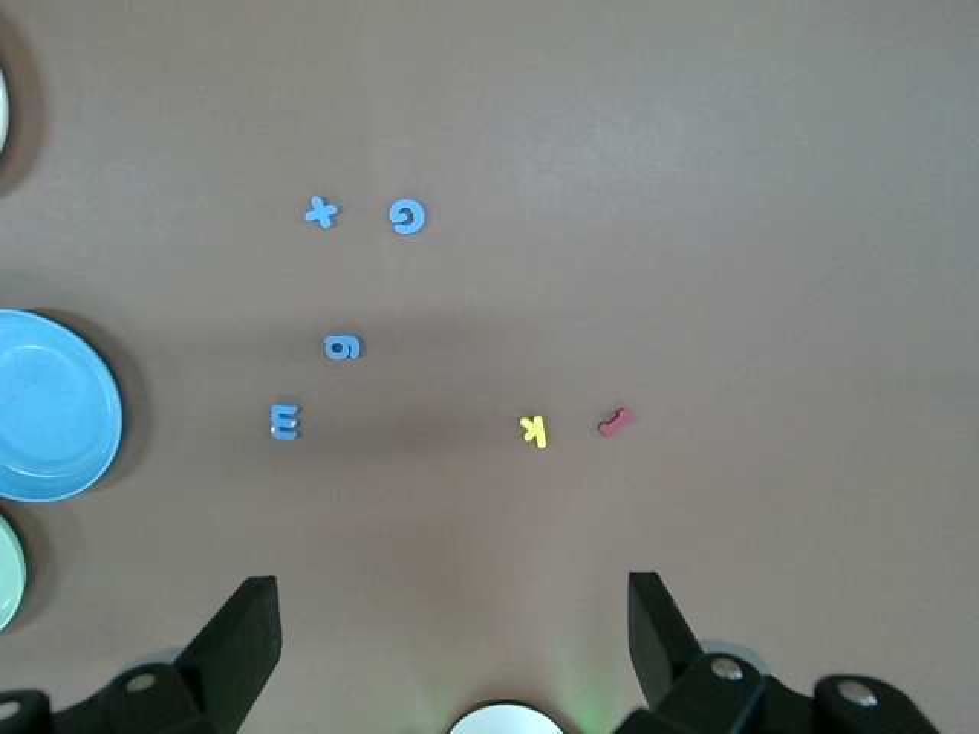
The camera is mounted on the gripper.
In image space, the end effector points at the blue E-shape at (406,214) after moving up.
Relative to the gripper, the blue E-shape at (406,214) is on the left.
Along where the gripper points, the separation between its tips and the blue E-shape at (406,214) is 41.4 centimeters.
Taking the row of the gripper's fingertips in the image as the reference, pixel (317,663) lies below it.
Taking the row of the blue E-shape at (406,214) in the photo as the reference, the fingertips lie below it.
